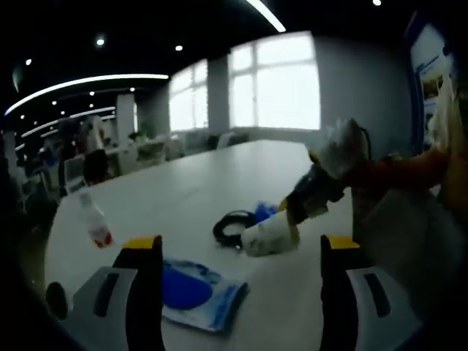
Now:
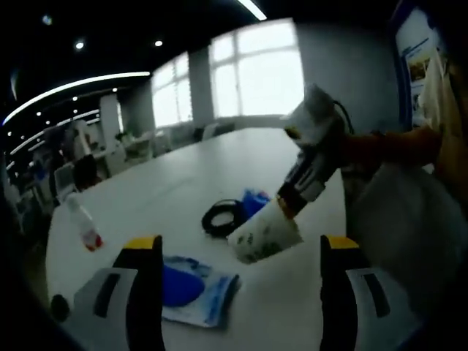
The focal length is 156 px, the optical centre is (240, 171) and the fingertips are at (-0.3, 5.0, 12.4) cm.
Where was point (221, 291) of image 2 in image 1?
[229, 298]
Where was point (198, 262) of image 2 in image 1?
[208, 268]
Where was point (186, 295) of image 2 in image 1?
[193, 299]
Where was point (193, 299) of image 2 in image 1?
[200, 303]
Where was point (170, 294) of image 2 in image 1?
[177, 297]
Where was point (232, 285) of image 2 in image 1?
[240, 293]
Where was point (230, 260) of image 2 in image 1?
[240, 269]
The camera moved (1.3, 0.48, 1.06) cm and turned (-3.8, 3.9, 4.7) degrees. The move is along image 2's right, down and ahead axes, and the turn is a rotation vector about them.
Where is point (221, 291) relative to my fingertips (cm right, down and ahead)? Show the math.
In image 1: (229, 298)
Lens distortion: too large to triangulate
Depth by eye ≈ 17.2 cm
Right of the camera ≈ -2.7 cm
Down from the camera ≈ 17.2 cm
From the fingertips = (right, down, depth) - fingertips = (-2.7, 17.2, 17.2) - (-0.3, 5.0, 12.4) = (-2.4, 12.2, 4.8) cm
Between the fingers? no
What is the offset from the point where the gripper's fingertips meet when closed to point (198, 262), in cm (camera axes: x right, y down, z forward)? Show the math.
In image 1: (208, 268)
Lens distortion: too large to triangulate
Depth by eye ≈ 23.9 cm
Right of the camera ≈ -7.6 cm
Down from the camera ≈ 16.4 cm
From the fingertips = (right, down, depth) - fingertips = (-7.6, 16.4, 23.9) - (-0.3, 5.0, 12.4) = (-7.3, 11.4, 11.5) cm
Between the fingers? no
